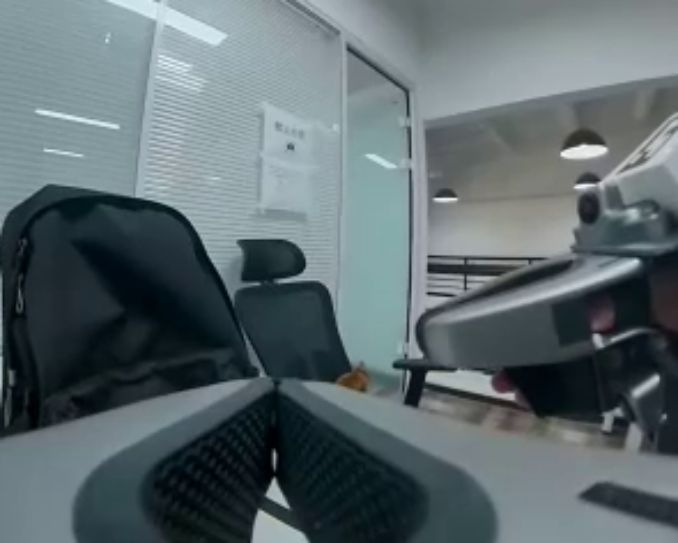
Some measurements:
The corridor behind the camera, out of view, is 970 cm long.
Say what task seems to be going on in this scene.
Possibly handling a backpack with grippers
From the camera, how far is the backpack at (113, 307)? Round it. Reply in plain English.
I'd say 0.3m.
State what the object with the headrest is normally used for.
Sitting at a desk
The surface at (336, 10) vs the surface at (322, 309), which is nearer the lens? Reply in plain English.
It's the surface at (322, 309).
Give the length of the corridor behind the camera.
The corridor behind the camera is 970 cm long.
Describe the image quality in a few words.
Soft and slightly blurry
